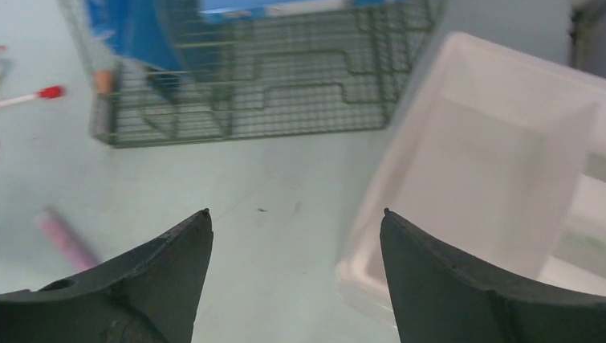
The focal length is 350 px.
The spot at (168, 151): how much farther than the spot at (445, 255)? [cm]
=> About 39.9 cm further away.
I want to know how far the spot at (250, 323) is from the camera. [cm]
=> That's 42.2 cm.
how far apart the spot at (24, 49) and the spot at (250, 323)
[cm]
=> roughly 56.3 cm
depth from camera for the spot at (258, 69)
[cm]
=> Close to 52.5 cm.
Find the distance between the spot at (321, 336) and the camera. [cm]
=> 41.5 cm from the camera.
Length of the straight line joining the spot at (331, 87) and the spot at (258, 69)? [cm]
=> approx 11.4 cm
